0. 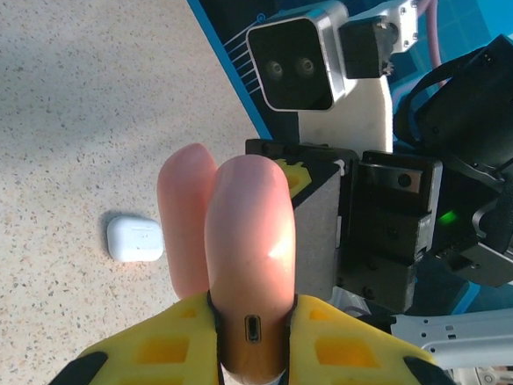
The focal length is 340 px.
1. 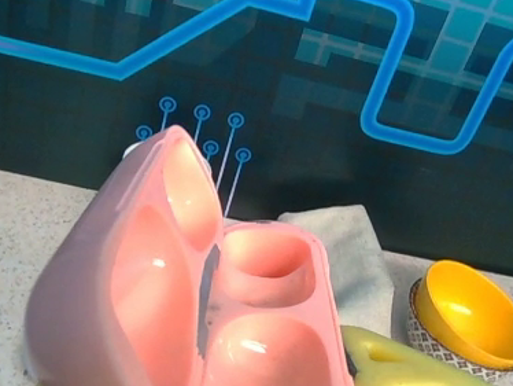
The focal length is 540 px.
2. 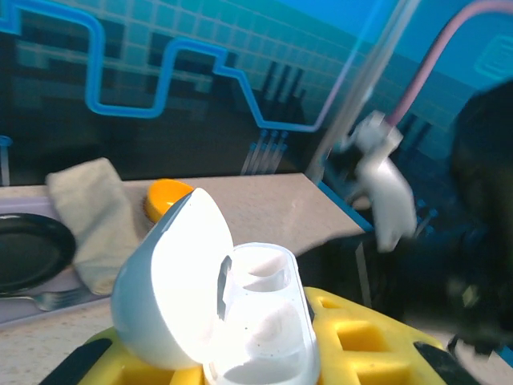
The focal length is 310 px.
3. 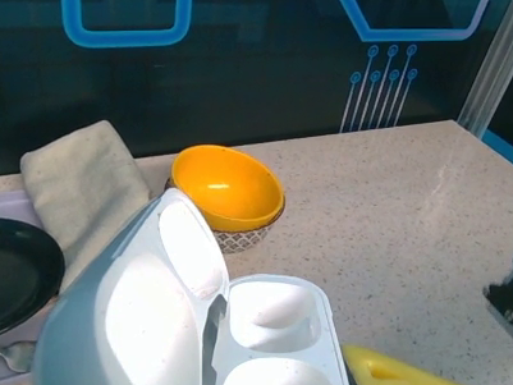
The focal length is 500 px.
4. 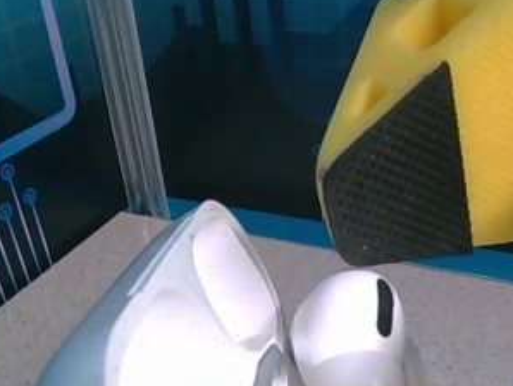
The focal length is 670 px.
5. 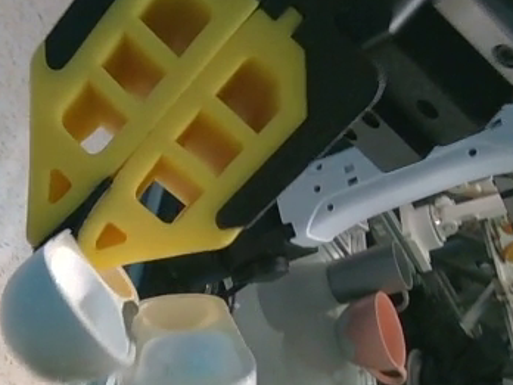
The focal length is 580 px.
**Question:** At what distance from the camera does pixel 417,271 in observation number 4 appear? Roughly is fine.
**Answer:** The camera sees pixel 417,271 in observation number 4 at a depth of 71 cm.

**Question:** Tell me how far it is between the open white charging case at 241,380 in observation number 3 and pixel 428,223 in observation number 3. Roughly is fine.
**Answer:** Measured in 3D, the distance from the open white charging case at 241,380 in observation number 3 to pixel 428,223 in observation number 3 is 58 cm.

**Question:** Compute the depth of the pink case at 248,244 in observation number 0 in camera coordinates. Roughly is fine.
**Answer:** By my estimate, the pink case at 248,244 in observation number 0 is 7 cm from the camera.

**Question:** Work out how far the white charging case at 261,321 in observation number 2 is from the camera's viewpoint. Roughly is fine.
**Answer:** The white charging case at 261,321 in observation number 2 has a depth from the camera of 7 cm.

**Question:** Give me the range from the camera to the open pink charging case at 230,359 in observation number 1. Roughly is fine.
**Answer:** The camera depth at the open pink charging case at 230,359 in observation number 1 is 7 cm.

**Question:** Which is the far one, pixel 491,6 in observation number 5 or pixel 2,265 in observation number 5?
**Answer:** Out of pixel 491,6 in observation number 5 and pixel 2,265 in observation number 5, the one further from the camera is pixel 2,265 in observation number 5.

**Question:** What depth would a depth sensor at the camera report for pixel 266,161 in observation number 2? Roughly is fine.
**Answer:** The depth of pixel 266,161 in observation number 2 is 86 cm.

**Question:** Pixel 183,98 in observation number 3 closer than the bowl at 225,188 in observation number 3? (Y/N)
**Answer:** N.

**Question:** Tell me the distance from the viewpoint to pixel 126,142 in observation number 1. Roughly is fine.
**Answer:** The camera sees pixel 126,142 in observation number 1 at a depth of 58 cm.

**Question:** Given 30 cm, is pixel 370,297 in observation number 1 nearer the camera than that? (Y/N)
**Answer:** N.

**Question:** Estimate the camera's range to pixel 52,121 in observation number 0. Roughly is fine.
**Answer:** The z-distance from the camera to pixel 52,121 in observation number 0 is 32 cm.

